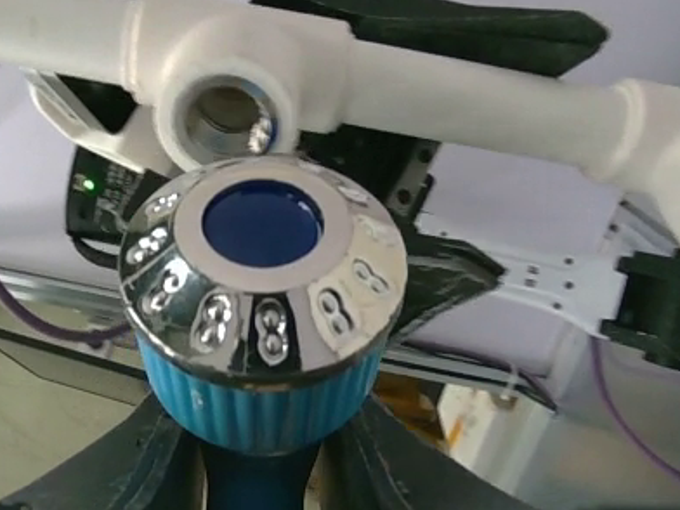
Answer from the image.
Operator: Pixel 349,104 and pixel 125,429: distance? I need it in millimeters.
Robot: about 155 mm
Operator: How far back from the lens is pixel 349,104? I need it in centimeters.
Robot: about 22.9 cm
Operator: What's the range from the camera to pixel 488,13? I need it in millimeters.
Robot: about 227 mm
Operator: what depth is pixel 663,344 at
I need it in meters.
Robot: about 0.476 m
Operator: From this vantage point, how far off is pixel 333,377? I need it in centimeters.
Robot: about 8.7 cm
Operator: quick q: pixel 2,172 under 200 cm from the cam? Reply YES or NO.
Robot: YES
